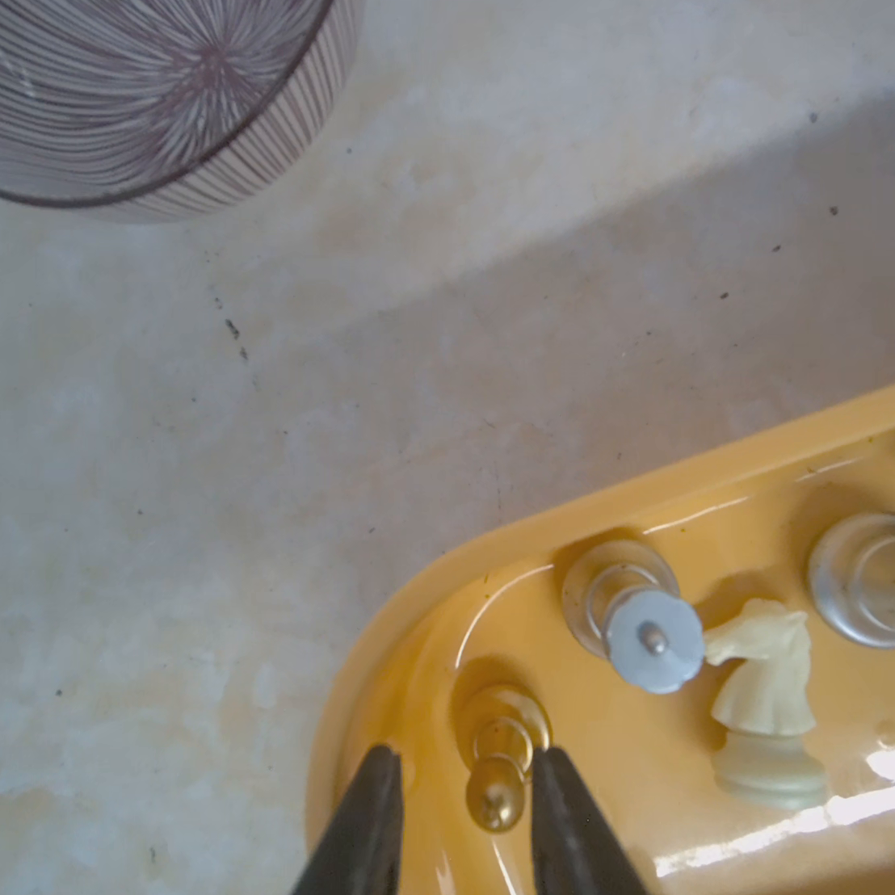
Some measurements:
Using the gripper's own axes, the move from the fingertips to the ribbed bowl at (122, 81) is 9 cm left, 11 cm up and 11 cm forward.
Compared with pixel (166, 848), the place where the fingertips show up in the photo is higher.
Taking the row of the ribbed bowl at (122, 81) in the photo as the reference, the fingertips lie below it.
